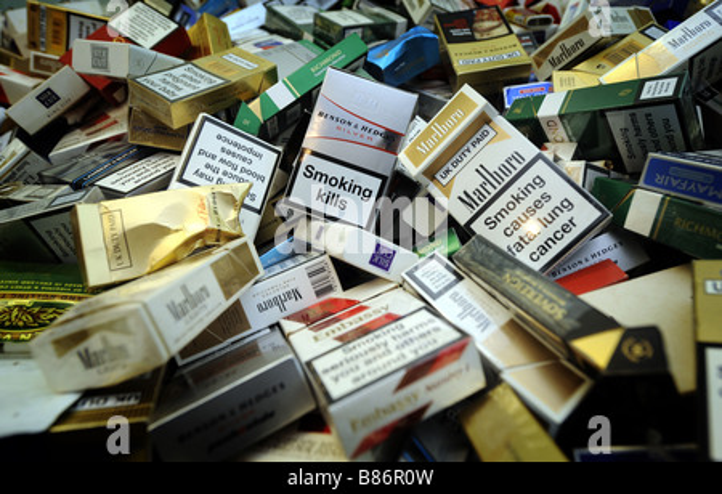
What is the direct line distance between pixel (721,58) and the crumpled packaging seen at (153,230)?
32 centimetres
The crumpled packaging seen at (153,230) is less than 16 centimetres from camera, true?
No
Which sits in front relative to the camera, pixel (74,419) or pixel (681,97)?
Pixel (74,419)
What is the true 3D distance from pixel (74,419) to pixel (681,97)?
30 centimetres
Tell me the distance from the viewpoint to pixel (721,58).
30 centimetres
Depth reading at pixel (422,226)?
29 centimetres
